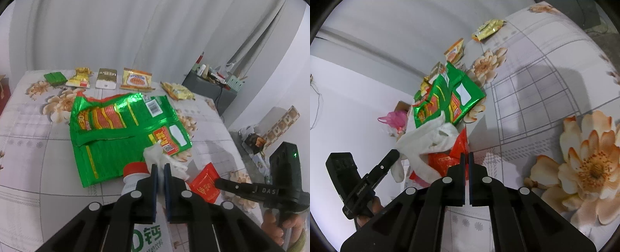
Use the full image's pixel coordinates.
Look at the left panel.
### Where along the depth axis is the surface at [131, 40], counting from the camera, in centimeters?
about 76.2 centimeters

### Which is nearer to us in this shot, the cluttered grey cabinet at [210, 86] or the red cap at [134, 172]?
the red cap

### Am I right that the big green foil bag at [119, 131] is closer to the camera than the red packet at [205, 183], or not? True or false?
false

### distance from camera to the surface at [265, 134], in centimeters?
about 120.0 centimeters

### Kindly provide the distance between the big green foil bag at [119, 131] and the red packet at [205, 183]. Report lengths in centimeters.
about 17.6 centimeters

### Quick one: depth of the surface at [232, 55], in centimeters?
about 108.6 centimeters

